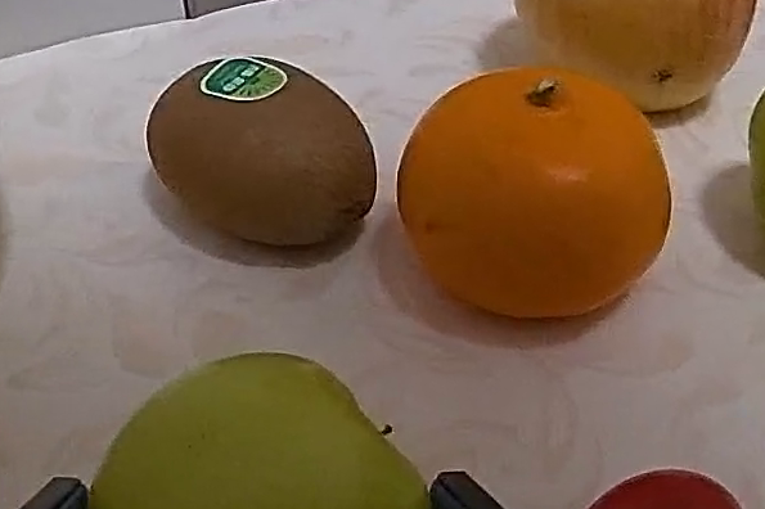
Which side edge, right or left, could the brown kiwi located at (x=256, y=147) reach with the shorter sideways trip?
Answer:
left
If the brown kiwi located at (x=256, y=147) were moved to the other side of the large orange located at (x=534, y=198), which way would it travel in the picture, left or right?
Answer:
right
